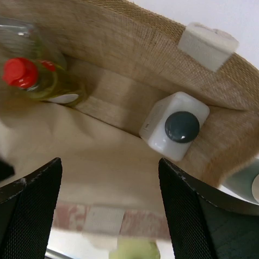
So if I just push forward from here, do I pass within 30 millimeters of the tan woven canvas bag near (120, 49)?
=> Yes.
